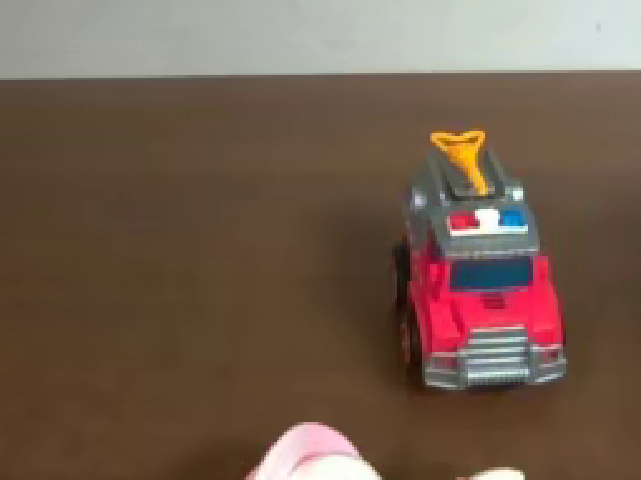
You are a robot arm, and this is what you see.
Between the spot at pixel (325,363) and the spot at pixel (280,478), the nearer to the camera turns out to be the spot at pixel (280,478).
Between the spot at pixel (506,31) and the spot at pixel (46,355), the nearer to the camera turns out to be the spot at pixel (46,355).
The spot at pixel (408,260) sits 38.3 centimetres from the camera.
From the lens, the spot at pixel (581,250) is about 42.1 centimetres away.
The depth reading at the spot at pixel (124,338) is 38.3 centimetres.
